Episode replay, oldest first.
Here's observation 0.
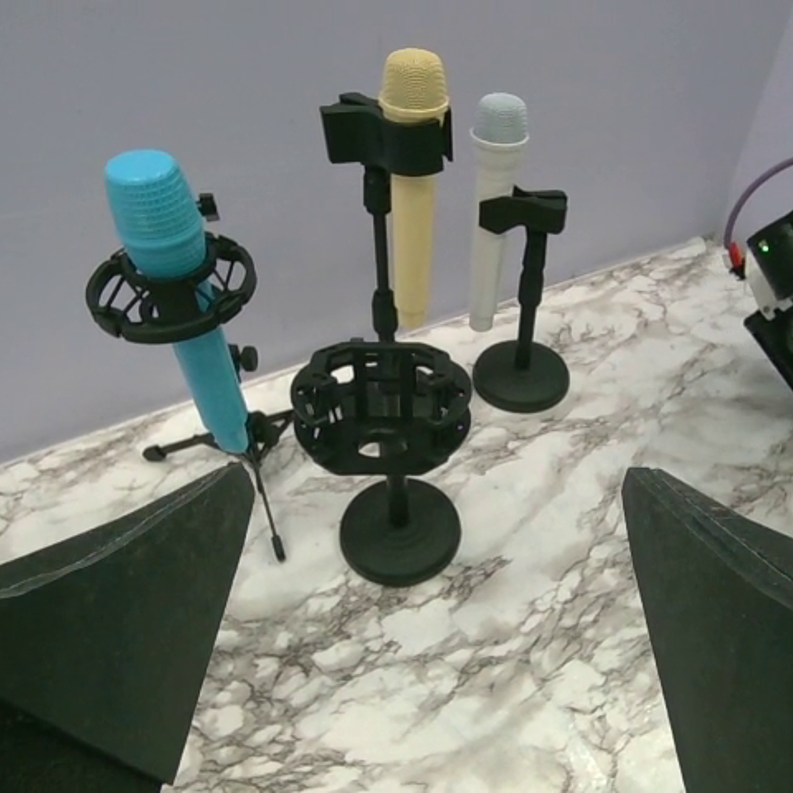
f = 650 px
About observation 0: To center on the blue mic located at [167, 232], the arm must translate left.
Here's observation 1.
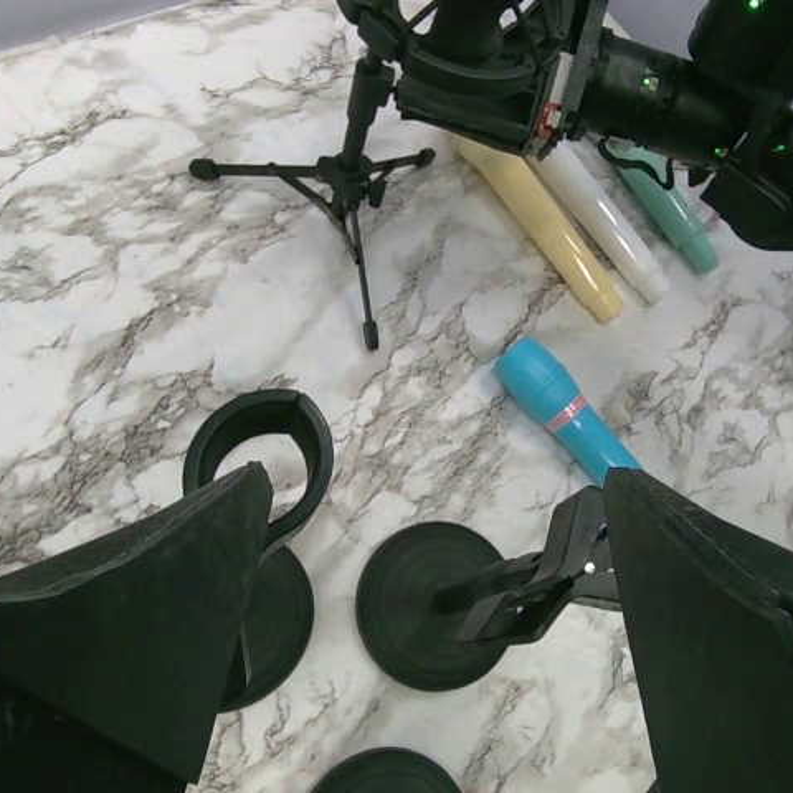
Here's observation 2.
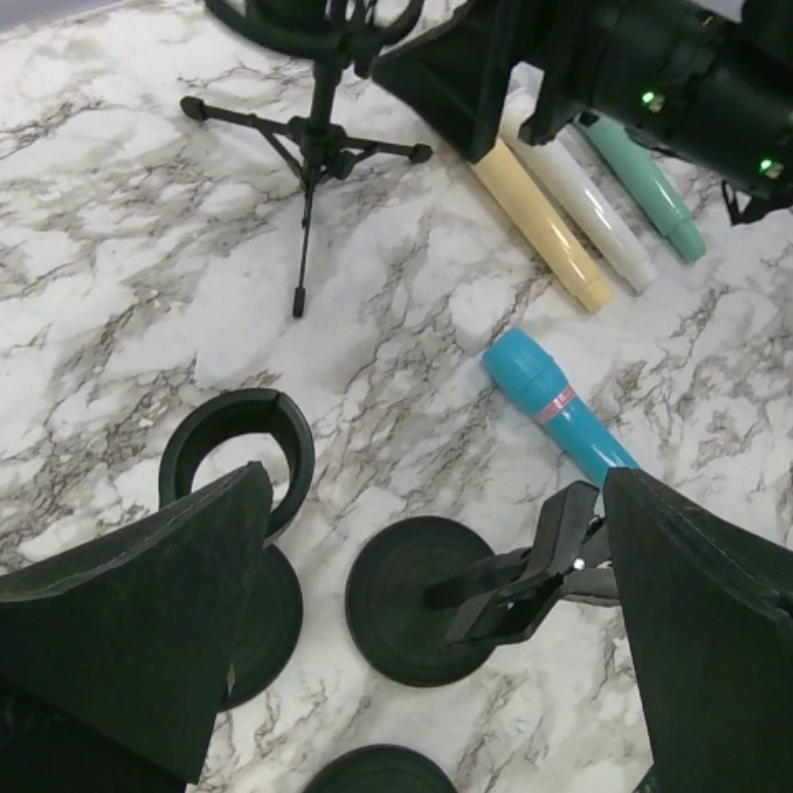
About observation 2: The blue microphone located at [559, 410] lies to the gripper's right.
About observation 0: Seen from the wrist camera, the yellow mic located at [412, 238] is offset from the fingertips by 4.0 centimetres to the left.
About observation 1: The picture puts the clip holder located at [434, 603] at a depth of 42.3 centimetres.
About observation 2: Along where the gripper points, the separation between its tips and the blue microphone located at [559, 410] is 22.2 centimetres.
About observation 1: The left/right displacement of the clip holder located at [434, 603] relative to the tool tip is 1.6 centimetres to the left.
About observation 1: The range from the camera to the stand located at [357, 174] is 45.6 centimetres.
